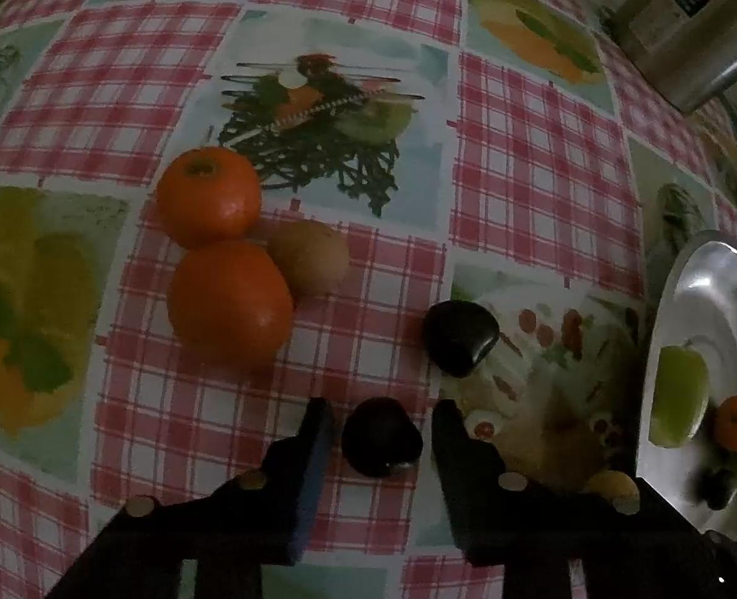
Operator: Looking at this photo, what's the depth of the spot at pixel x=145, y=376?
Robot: 11.9 cm
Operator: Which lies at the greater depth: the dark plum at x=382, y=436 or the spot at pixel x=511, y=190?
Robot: the spot at pixel x=511, y=190
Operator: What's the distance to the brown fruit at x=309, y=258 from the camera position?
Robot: 11.8 cm
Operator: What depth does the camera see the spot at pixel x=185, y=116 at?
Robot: 14.1 cm
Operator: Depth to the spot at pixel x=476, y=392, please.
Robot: 14.3 cm
